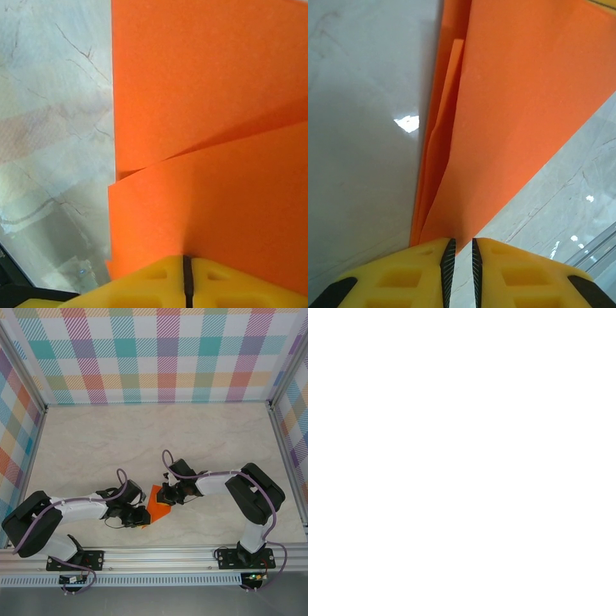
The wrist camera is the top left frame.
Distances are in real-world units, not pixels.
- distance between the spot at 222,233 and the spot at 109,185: 2 inches.
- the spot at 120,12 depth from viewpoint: 3 inches.
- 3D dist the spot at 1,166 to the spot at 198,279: 7 inches.
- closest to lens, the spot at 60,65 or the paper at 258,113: The paper at 258,113.
